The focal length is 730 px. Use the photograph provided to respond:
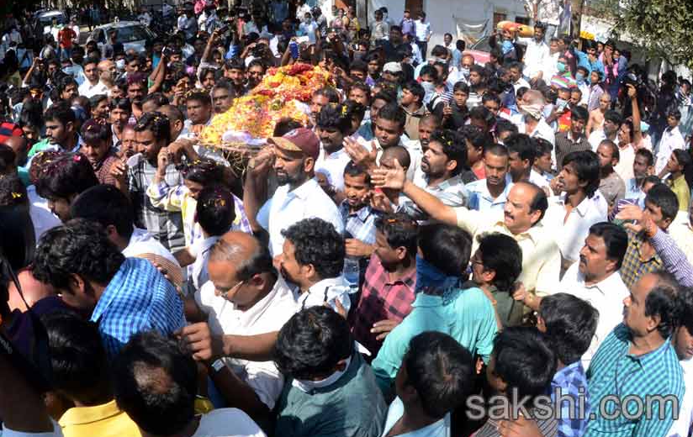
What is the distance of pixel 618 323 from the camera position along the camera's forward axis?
3.56m

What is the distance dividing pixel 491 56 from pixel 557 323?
11.4 meters

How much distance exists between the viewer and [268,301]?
10.5 feet

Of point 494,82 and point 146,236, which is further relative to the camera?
point 494,82

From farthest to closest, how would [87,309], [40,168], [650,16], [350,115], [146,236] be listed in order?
[650,16]
[350,115]
[40,168]
[146,236]
[87,309]

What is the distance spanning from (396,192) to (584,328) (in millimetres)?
1280

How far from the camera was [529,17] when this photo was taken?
26236 millimetres

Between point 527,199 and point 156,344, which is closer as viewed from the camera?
point 156,344

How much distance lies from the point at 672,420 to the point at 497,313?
3.09ft

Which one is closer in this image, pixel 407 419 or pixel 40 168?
pixel 407 419

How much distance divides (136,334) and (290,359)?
1.78ft

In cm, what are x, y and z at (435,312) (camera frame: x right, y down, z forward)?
(40, 42, 327)

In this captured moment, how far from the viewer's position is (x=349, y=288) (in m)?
3.46

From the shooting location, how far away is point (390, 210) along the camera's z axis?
414cm

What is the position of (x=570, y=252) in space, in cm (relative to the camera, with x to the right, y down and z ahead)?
(144, 22, 470)

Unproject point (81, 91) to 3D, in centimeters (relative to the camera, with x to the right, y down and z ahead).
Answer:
(-380, -183, 1049)

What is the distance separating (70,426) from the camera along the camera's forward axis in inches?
93.9

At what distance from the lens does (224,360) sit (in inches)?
117

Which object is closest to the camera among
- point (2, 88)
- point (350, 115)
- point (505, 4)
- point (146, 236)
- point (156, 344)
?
point (156, 344)

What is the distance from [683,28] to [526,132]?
207 centimetres

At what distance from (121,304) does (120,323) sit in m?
0.08

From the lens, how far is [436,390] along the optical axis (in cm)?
256

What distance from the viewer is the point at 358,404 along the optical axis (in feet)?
8.84
